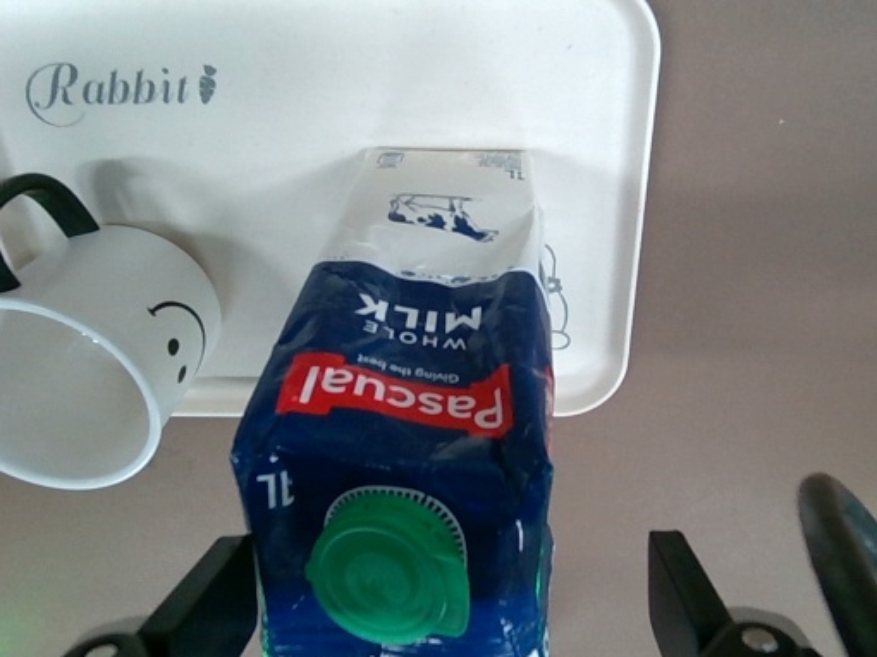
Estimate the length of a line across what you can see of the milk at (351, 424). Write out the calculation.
Physical span: about 6.7 cm
Edge pixels: (241, 423), (548, 427)
Span in the image = sqrt((548 - 241)^2 + (427 - 423)^2) = 307 px
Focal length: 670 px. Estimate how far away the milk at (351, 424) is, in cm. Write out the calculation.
Depth = focal length * physical span / span in the image = 670 * 6.7 / 307 = 14.6 cm
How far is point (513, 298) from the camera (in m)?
0.191
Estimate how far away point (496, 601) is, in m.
0.143
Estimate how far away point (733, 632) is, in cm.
10.8
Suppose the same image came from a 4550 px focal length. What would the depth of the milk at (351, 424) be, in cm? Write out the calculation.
Depth = focal length * physical span / span in the image = 4550 * 6.7 / 307 = 99.3 cm
